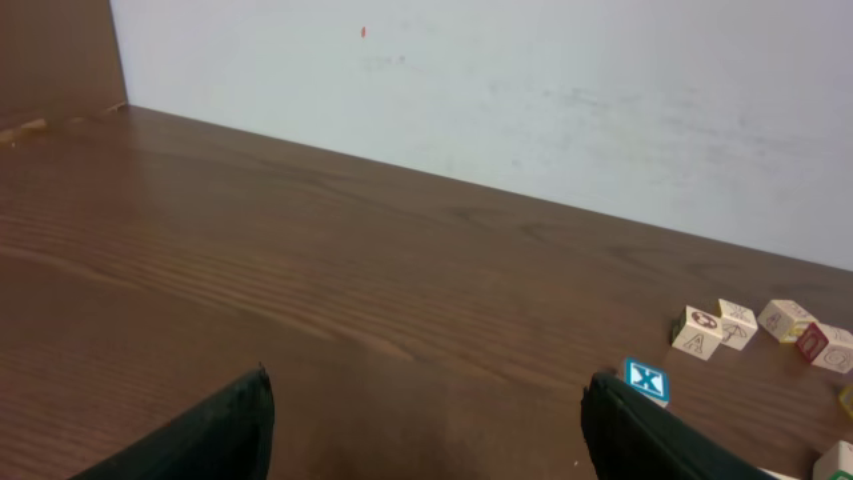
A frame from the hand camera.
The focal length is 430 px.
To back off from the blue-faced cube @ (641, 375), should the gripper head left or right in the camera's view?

left

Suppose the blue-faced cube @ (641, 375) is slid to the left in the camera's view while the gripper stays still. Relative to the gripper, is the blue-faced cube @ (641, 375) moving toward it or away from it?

toward it

